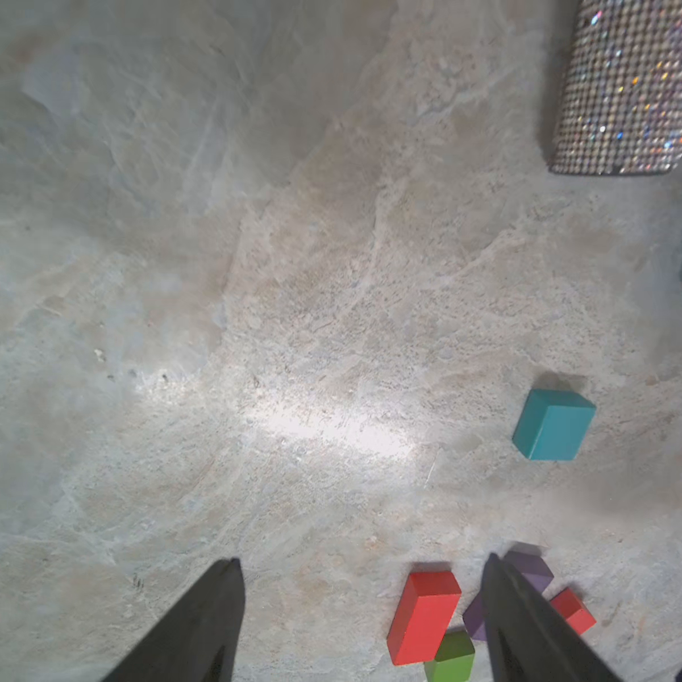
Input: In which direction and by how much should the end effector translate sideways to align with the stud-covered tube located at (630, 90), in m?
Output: 0.077m to the right.
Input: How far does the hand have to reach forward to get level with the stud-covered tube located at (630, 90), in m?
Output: Around 0.069m.
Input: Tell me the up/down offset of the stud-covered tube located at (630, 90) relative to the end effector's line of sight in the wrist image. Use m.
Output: 0.103m up.
